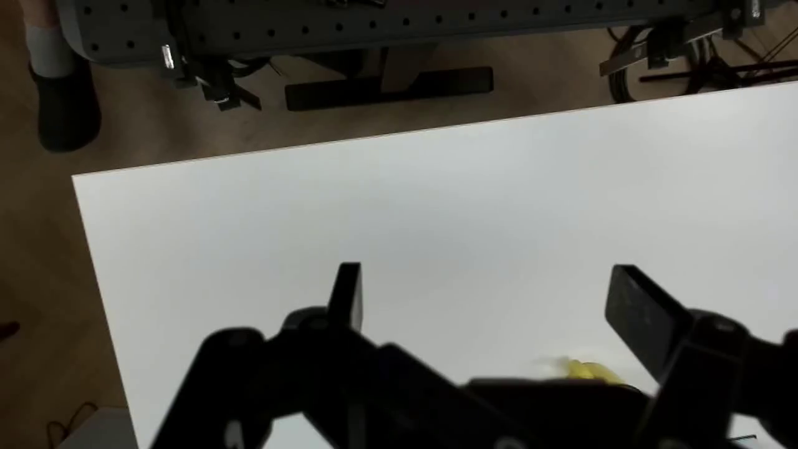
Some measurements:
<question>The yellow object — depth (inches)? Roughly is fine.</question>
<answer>28</answer>
